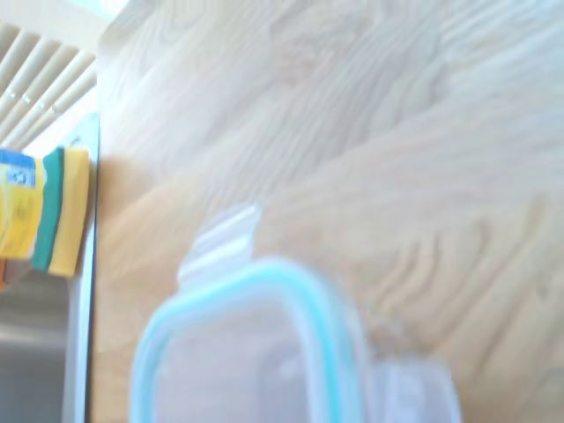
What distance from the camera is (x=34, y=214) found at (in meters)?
0.501

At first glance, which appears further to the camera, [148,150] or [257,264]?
[148,150]

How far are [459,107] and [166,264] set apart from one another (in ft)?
0.715

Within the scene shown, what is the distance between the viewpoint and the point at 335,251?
9.60 inches

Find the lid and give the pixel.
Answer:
(256, 353)

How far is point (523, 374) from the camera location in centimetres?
17.6

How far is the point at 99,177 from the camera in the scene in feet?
1.491

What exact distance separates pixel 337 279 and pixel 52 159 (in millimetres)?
316

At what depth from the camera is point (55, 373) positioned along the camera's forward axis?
46.7 cm

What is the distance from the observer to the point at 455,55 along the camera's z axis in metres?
0.214

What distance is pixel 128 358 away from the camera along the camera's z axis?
1.208ft

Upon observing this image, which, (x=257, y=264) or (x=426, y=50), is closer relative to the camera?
(x=426, y=50)

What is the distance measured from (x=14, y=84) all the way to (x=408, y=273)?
2.051 feet

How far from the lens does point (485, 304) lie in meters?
0.189

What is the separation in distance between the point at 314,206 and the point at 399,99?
0.065 metres

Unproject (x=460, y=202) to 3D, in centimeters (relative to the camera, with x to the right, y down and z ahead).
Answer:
(6.5, -0.5, 20.2)

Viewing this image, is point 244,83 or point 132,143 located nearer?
point 244,83

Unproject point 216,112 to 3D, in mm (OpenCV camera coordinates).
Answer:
(-46, -65, 336)
